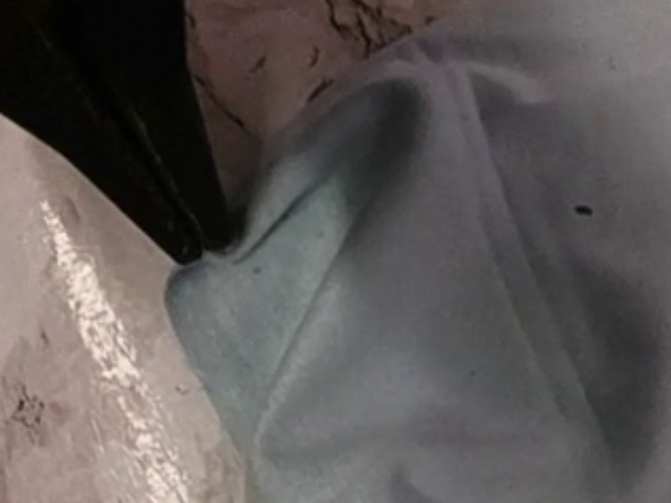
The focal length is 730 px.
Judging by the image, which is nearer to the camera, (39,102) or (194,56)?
(39,102)

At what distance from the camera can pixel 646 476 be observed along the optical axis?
4.41 inches

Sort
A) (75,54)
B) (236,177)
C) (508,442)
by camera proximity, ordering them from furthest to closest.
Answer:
(236,177)
(508,442)
(75,54)

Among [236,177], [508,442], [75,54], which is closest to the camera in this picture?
[75,54]

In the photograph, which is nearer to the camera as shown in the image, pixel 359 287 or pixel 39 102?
pixel 39 102

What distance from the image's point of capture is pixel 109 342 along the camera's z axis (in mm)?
132

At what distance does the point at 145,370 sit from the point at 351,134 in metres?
0.057

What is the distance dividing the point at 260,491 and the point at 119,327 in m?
0.040

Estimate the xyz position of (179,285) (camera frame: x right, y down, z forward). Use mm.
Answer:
(-28, 6, 130)

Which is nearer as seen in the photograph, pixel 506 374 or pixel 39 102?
pixel 39 102

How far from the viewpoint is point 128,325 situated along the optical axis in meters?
0.132

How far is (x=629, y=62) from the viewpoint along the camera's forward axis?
0.134m

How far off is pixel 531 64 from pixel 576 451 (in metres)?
0.073

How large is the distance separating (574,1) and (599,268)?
2.27 inches

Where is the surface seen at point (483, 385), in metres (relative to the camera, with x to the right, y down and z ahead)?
(0.024, 0.022, 0.119)

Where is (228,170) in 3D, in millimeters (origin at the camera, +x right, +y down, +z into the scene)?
(-20, -15, 138)

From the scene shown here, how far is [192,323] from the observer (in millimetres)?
129

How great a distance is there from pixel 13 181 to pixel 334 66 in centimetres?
7.0

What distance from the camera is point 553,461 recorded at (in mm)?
115

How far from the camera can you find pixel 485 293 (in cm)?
12.3

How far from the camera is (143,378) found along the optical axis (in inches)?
5.09

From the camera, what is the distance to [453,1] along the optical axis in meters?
0.144
